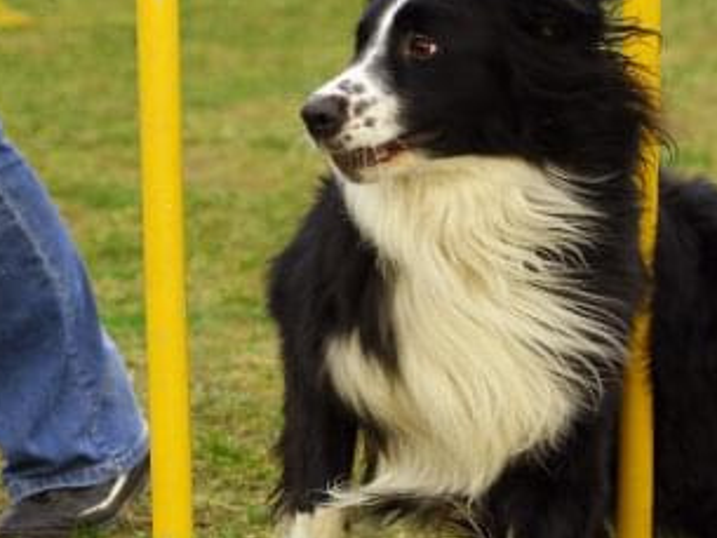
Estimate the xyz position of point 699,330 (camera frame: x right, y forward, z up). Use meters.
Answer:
(0.51, 7.12, -0.09)

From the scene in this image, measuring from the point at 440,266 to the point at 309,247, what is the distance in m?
0.42

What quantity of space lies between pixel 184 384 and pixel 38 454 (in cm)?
307

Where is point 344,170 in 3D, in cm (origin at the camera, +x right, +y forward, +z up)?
(-2, 653, 13)

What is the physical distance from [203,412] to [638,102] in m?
4.14

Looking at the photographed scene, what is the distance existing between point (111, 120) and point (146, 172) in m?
13.8

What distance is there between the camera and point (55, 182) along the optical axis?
55.1 ft

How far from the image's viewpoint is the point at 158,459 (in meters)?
5.88

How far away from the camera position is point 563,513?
6.62 m

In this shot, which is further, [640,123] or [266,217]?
[266,217]

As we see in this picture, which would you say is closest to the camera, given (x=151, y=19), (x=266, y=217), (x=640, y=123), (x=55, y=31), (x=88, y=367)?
(x=151, y=19)

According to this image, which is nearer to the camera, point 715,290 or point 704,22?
point 715,290

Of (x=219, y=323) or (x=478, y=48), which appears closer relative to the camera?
(x=478, y=48)

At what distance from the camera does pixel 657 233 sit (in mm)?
7020

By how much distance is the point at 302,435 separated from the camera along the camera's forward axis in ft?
23.2

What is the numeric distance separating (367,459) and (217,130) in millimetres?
12021

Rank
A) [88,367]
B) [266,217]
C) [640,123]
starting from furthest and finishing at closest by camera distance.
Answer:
1. [266,217]
2. [88,367]
3. [640,123]

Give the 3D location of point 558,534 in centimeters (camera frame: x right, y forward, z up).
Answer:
(28, 659, -37)

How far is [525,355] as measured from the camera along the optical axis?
6.55m

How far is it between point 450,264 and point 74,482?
7.99 ft

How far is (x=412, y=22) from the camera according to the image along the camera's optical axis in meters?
6.59

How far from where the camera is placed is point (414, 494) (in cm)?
682

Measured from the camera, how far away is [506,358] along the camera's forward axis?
6.56 m
